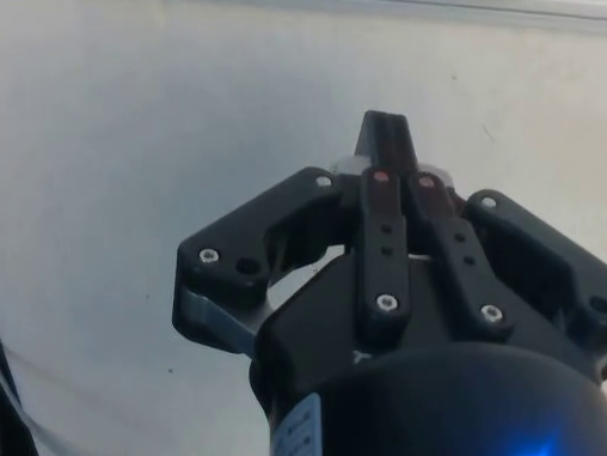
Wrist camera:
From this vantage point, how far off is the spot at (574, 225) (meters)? around 0.392 m
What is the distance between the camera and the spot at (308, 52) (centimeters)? around 34.6 cm
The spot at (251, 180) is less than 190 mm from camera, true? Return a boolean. false
